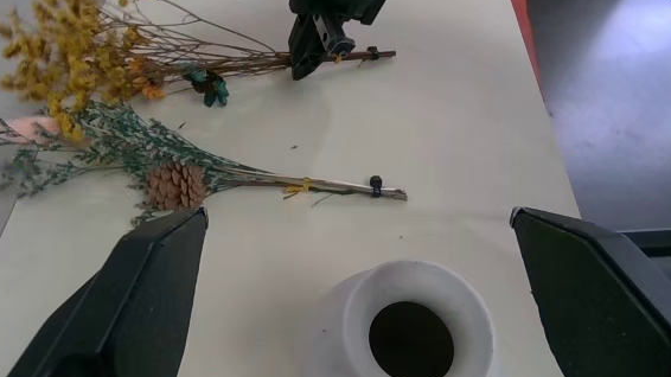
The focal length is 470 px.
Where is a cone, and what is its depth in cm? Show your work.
Pixel: (174, 184)
Edge pixels: (148, 186), (204, 186)
Apparent size = 204 - 148 = 56 px
Real size ~ 3.7 cm
Distance = focal length * real size / apparent size = 470 * 3.7 / 56 = 31.1 cm
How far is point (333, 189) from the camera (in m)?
0.330
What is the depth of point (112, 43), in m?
0.345
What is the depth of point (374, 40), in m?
0.406
